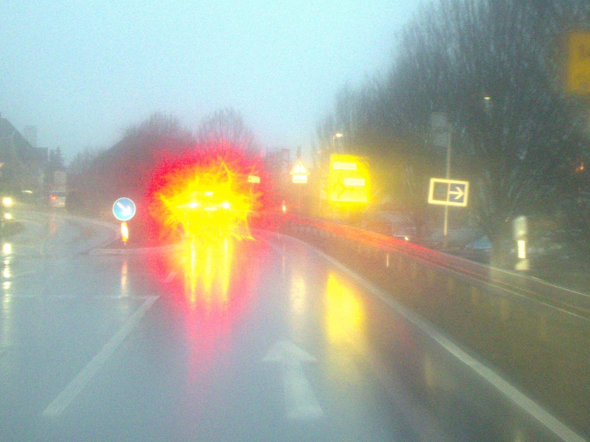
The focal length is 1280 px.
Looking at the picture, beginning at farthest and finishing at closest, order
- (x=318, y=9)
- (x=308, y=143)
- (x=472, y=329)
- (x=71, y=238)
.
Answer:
1. (x=308, y=143)
2. (x=318, y=9)
3. (x=71, y=238)
4. (x=472, y=329)

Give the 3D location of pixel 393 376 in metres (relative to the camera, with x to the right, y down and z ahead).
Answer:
(3.54, 5.59, 46.17)

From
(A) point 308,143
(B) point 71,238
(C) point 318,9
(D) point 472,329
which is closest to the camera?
(D) point 472,329

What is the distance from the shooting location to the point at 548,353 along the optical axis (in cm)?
1271

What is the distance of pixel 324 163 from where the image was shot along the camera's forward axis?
53591 mm

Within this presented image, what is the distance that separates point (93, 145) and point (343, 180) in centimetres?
1514

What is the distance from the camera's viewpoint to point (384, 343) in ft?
152

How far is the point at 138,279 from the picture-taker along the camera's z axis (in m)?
33.3

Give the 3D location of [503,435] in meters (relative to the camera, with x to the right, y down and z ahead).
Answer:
(2.11, 2.15, 12.90)

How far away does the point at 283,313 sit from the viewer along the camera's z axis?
175 feet

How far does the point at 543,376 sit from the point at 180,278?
2232 centimetres

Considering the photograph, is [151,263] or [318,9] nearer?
[151,263]

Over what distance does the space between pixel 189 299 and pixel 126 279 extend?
1730mm

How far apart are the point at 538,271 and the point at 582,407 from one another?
331 centimetres

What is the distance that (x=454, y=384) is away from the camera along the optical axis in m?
24.4

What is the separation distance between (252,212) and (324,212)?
371cm

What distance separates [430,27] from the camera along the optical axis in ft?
105

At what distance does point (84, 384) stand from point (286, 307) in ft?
143

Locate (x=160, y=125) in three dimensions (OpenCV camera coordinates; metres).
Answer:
(-3.50, -2.46, 33.22)

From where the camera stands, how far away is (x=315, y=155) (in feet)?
176

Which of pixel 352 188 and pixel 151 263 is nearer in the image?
pixel 151 263

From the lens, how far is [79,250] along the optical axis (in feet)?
108

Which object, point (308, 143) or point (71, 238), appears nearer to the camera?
point (71, 238)
